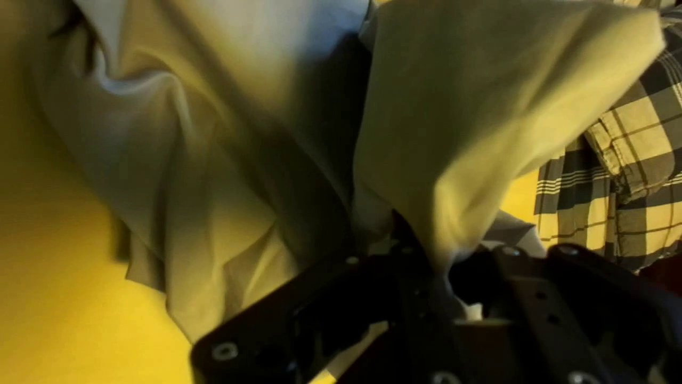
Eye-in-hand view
Looking through the camera, the pillowcase seen at x=468, y=106 is about 4.8 in away.
The actual distance between the pillowcase seen at x=468, y=106 and the point at x=443, y=157 is close to 0.7 in.
Between the point at x=443, y=157 and the point at x=42, y=354, the more distant from the lens is the point at x=42, y=354.
The point at x=179, y=111 is at a depth of 6.5 in.
Between the point at x=168, y=55 and the point at x=84, y=277, the distance is 4.7 in.
The distance from the camera to the point at x=84, y=277 is 7.7 in.
